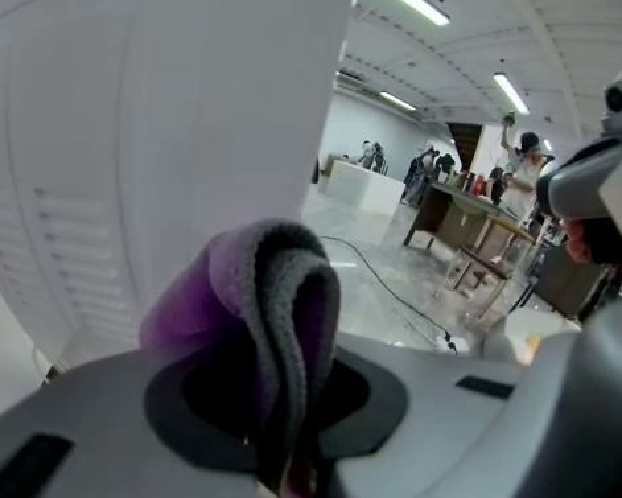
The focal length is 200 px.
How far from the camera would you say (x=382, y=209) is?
3.165 meters

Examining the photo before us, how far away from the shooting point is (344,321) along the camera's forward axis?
980mm

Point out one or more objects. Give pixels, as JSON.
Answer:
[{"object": "cloth", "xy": [279, 299]}]

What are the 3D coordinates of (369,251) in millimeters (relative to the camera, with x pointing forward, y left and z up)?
(1755, -510, -27)

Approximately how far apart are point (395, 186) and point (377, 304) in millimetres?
2506

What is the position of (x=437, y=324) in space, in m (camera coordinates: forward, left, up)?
(1.122, -0.775, -0.463)

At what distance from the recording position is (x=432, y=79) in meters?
3.075

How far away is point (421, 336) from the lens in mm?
1001

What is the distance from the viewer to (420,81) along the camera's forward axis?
334.5cm

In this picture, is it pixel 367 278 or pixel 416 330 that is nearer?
pixel 416 330

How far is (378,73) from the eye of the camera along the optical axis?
351.7cm

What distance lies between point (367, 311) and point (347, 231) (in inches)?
42.22

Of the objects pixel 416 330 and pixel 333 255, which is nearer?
pixel 416 330

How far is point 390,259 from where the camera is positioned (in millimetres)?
1741

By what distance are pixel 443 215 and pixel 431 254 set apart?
0.447m

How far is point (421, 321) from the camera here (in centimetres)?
110.6

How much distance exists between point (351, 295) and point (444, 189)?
4.530ft
